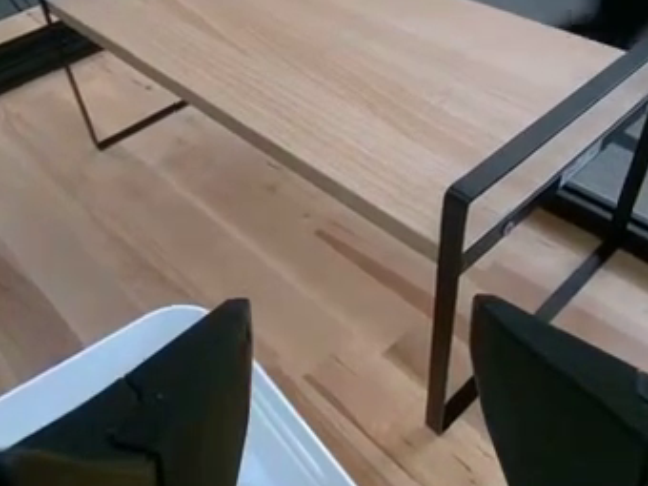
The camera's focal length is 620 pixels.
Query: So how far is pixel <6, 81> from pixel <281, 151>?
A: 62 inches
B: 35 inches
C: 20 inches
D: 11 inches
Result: C: 20 inches
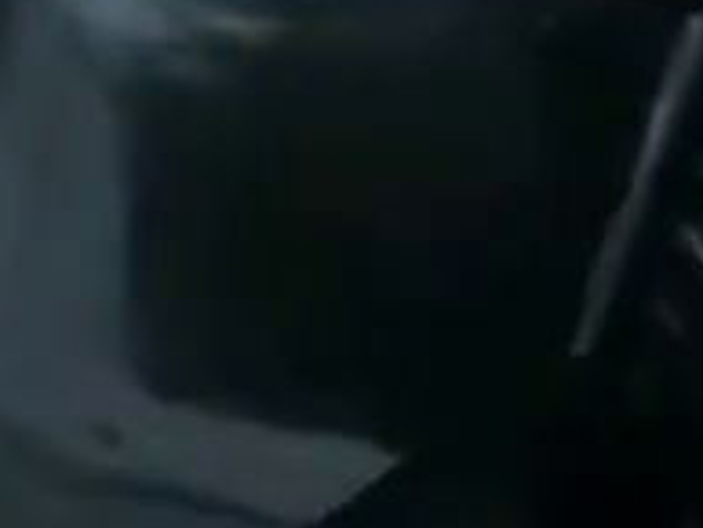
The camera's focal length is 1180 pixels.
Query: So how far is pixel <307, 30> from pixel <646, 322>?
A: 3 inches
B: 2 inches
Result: B: 2 inches
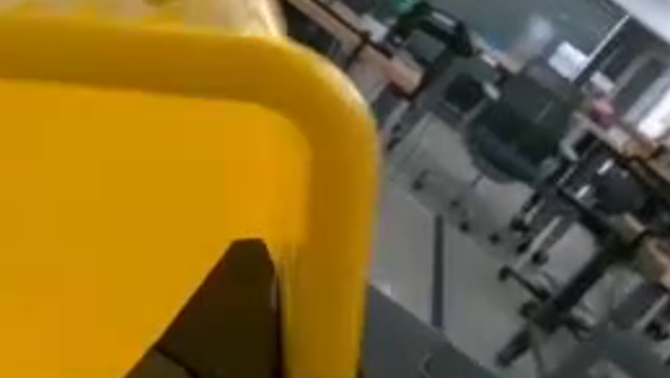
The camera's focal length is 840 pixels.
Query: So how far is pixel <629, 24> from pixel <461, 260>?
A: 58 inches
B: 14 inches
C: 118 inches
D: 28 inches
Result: A: 58 inches
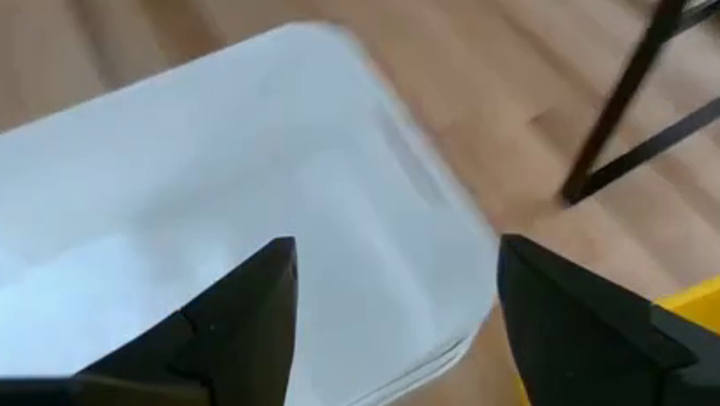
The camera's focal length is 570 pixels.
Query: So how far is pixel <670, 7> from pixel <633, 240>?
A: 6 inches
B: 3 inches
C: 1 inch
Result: A: 6 inches
